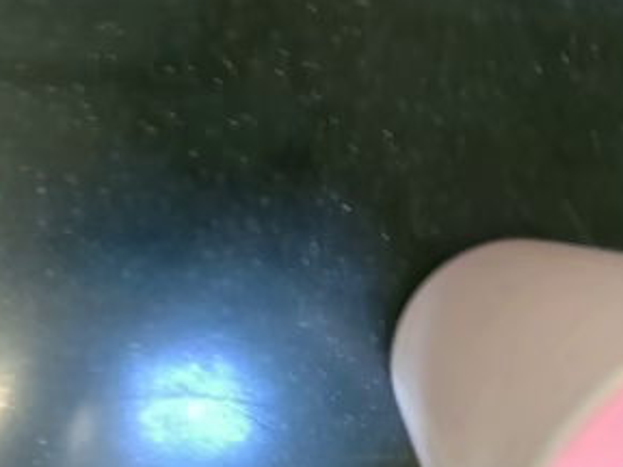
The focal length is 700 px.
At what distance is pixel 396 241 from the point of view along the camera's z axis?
0.168 meters

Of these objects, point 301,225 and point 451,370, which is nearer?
point 451,370

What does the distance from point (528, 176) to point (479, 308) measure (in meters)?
0.053

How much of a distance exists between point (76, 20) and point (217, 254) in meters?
0.058

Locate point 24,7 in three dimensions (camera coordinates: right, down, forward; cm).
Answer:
(-5.8, -4.6, 14.0)

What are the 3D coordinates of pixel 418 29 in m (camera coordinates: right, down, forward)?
(0.023, -0.045, 0.160)

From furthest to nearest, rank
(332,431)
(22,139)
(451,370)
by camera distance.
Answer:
(332,431)
(22,139)
(451,370)

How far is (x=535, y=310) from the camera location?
0.115 m

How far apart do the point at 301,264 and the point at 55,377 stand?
6.2 cm

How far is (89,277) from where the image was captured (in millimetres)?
153

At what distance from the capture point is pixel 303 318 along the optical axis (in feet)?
0.544

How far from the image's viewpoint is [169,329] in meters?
0.159

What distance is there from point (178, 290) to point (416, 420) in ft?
0.194

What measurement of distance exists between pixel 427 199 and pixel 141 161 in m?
0.066

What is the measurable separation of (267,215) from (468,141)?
0.163ft

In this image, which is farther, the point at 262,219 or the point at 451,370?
the point at 262,219

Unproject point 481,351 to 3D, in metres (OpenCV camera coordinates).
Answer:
(0.027, 0.019, 0.117)

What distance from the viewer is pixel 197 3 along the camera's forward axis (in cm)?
14.8

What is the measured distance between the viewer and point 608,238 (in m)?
0.181

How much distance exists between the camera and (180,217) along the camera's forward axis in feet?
0.508

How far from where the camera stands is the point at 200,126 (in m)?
0.153

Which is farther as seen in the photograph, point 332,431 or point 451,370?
point 332,431

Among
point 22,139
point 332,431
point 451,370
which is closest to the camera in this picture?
point 451,370
